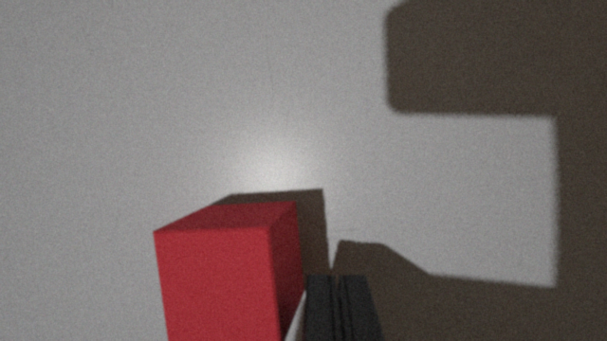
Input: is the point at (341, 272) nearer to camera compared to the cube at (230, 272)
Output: no
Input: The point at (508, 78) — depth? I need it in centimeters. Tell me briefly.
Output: The point at (508, 78) sits 9.5 cm from the camera.
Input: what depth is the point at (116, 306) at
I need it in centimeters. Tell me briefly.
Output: Seen from the camera, the point at (116, 306) lies at a depth of 13.0 cm.
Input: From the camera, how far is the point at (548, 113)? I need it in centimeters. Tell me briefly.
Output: Seen from the camera, the point at (548, 113) lies at a depth of 9.4 cm.
